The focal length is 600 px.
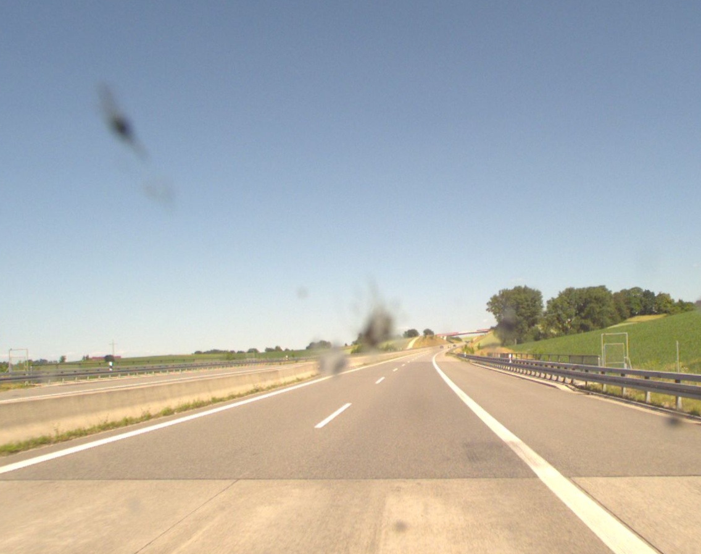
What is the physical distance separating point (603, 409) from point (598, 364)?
1010 cm

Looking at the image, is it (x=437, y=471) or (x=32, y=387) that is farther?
(x=32, y=387)

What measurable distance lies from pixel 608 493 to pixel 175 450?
22.1ft

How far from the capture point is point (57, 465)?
857cm

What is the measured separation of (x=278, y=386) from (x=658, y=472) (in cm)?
2232

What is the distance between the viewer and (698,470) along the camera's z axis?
686 cm

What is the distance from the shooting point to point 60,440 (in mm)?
11075

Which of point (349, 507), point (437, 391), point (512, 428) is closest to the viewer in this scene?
point (349, 507)

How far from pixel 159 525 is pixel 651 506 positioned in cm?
461

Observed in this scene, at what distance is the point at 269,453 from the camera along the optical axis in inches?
355

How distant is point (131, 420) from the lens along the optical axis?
14.0 meters

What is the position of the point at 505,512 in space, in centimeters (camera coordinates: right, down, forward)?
(147, 219, 533)

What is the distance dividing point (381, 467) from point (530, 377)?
2424cm

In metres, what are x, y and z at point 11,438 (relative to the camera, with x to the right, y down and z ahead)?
(-5.55, 2.67, 10.24)

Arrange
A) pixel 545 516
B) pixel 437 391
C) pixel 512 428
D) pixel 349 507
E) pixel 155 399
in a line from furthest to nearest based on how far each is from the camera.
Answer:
pixel 437 391, pixel 155 399, pixel 512 428, pixel 349 507, pixel 545 516

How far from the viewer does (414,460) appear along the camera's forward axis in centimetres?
817

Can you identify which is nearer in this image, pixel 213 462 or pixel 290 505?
pixel 290 505

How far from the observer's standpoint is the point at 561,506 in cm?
542

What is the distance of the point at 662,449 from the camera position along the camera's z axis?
830 centimetres

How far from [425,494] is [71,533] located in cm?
335

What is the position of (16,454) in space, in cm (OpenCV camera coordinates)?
(-526, 282, 982)

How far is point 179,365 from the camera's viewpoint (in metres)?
53.9

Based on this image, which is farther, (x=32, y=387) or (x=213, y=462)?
(x=32, y=387)
